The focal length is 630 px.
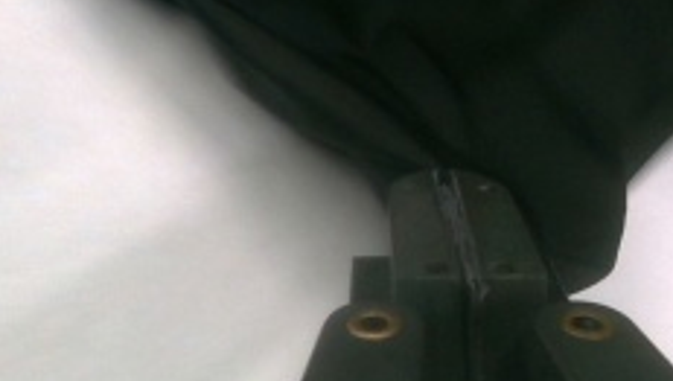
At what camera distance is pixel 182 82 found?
145 millimetres

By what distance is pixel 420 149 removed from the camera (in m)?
0.133

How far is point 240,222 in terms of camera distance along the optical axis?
5.34 inches

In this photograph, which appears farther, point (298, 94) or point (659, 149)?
point (659, 149)

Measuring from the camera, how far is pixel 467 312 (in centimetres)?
7.8

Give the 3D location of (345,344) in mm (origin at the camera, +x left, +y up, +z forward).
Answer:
(-1, -16, 67)

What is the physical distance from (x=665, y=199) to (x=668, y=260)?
0.067 ft

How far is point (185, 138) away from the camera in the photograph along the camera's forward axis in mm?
139

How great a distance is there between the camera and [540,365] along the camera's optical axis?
65 mm

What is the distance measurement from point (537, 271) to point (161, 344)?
75 mm

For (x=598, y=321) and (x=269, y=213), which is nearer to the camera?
(x=598, y=321)

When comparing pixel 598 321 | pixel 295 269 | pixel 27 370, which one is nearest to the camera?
pixel 598 321

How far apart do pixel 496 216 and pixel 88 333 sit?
7.6 cm

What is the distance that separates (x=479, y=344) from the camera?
3.01 inches

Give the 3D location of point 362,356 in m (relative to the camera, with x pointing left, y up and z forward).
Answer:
(-0.003, -0.017, 0.065)

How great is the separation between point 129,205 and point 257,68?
4.0 cm

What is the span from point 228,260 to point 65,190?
0.034 metres

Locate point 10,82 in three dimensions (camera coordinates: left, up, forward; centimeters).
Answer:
(6.6, 2.2, 13.2)

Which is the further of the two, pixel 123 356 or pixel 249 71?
pixel 249 71

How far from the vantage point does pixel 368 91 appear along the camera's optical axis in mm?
141

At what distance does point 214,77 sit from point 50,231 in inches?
1.88

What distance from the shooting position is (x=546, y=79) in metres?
0.160

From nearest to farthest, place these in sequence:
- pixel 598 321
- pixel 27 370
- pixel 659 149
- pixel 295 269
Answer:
pixel 598 321
pixel 27 370
pixel 295 269
pixel 659 149
